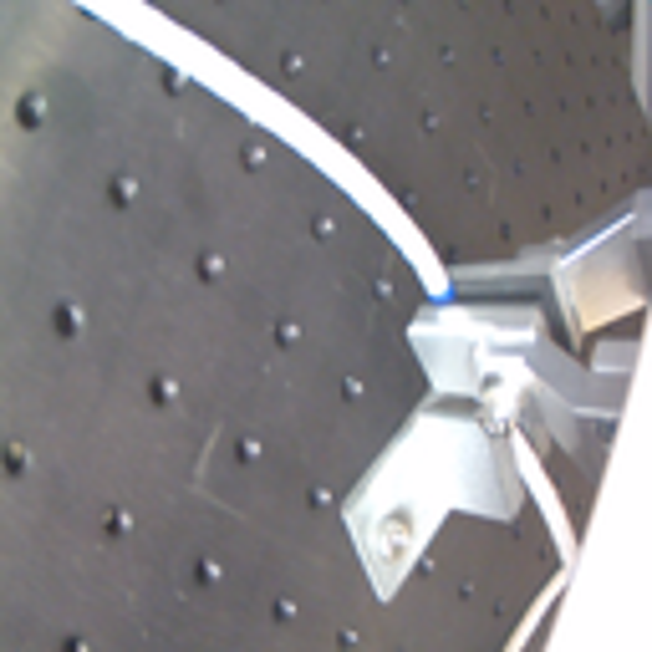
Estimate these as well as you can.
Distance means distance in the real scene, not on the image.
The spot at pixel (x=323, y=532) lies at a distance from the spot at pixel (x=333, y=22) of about 0.11 meters.
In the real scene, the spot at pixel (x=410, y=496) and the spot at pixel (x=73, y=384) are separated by 0.10 meters, point to point.
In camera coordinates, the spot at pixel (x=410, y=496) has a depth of 0.16 meters.
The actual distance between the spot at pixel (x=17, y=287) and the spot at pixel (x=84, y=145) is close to 0.03 meters.
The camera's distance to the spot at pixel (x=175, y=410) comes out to 0.12 meters.
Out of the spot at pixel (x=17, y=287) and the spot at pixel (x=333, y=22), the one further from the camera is the spot at pixel (x=333, y=22).
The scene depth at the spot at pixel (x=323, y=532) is 0.15 meters.
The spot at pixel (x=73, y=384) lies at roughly 0.11 meters from the camera.
